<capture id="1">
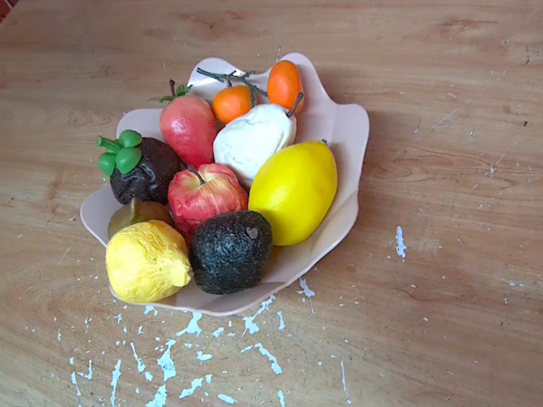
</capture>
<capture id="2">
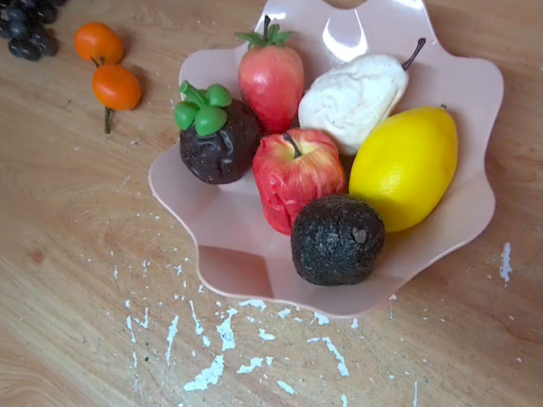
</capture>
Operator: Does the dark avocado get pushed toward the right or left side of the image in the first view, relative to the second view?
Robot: left
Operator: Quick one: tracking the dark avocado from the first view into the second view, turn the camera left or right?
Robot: right
